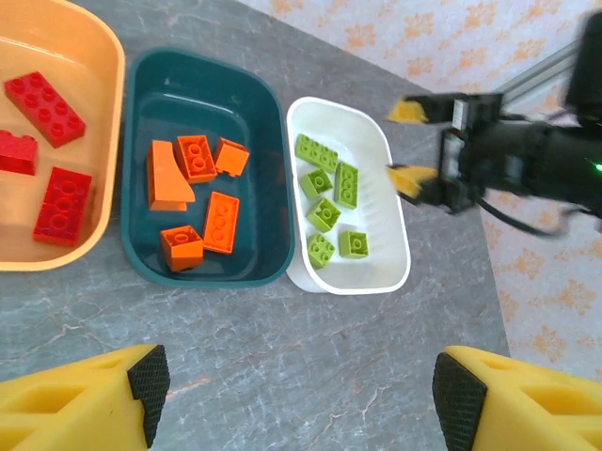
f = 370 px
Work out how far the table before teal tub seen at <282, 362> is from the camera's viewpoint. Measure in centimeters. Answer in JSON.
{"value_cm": 40.5}
